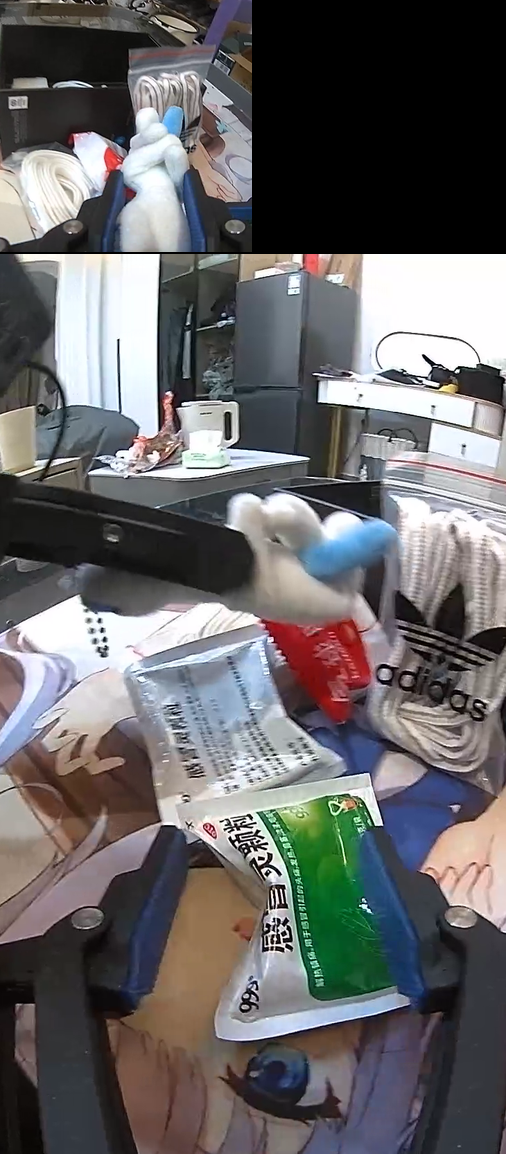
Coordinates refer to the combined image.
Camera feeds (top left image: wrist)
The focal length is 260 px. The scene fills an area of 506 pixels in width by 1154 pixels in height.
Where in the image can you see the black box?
(64, 87)

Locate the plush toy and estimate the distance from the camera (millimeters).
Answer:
[152, 201], 101 millimeters

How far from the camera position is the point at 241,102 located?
0.401 meters

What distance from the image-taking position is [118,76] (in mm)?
319

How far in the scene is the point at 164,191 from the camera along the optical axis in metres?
0.106

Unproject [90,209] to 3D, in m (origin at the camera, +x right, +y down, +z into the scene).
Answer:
(-0.014, 0.032, 0.096)

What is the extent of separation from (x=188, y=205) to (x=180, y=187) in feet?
0.053

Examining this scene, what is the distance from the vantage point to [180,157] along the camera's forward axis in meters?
0.116

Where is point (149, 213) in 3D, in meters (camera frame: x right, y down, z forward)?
(0.009, 0.034, 0.096)

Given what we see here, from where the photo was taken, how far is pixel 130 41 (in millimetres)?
290

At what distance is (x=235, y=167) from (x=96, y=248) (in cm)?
23.3

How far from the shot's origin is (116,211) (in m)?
0.098

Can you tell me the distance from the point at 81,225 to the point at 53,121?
0.114 meters

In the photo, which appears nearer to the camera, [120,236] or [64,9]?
[120,236]

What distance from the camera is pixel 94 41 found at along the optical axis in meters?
0.271

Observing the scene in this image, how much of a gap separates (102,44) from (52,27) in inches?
2.43

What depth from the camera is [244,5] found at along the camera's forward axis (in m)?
1.340

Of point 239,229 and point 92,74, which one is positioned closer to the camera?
point 239,229

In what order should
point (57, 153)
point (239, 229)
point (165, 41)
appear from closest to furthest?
1. point (239, 229)
2. point (57, 153)
3. point (165, 41)
